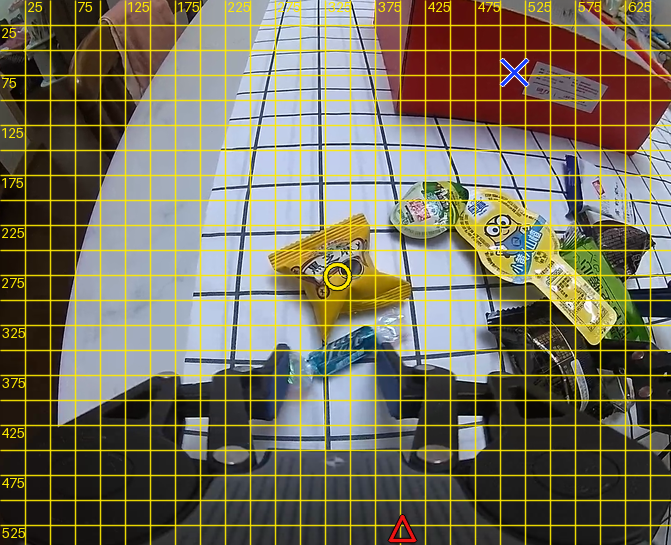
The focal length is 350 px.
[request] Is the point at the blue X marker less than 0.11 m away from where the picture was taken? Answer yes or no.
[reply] no
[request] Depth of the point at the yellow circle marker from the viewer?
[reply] 0.163 m
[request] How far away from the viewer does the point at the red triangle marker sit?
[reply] 0.042 m
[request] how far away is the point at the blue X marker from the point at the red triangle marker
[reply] 0.283 m
